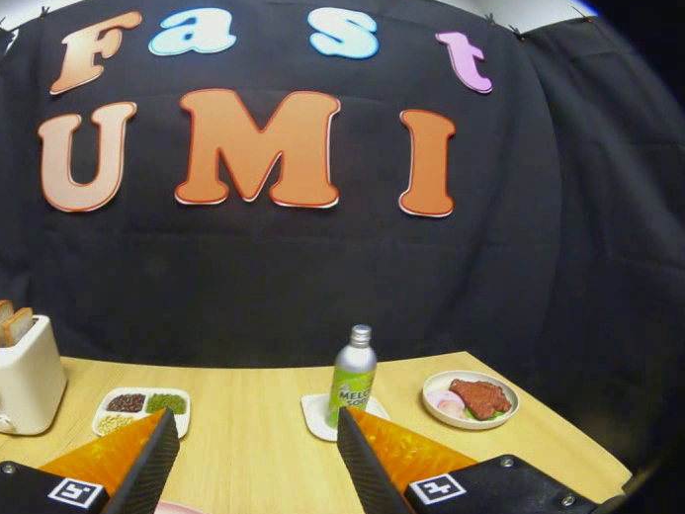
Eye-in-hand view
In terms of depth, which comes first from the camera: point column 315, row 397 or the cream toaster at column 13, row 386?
The cream toaster at column 13, row 386.
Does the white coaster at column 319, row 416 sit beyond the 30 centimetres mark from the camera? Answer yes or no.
Yes.
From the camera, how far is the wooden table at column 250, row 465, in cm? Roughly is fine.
About 35 centimetres.
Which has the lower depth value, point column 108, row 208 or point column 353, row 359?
Point column 353, row 359.
